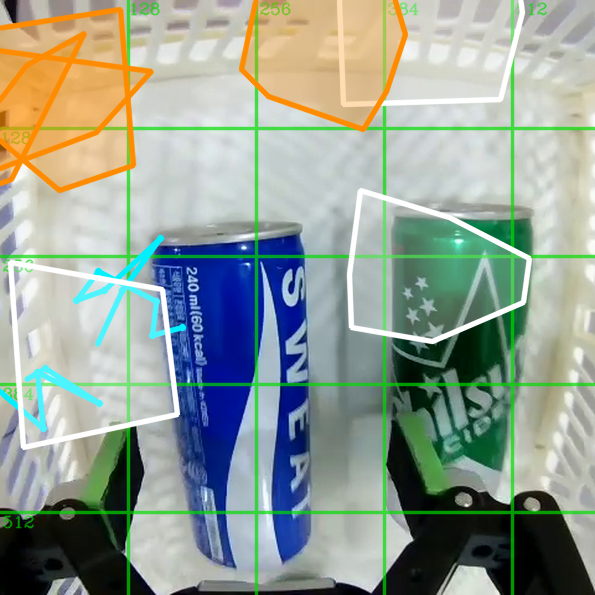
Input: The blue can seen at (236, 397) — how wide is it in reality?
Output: Around 4.7cm
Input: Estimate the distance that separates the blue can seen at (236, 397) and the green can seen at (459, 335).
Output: Around 7.5cm
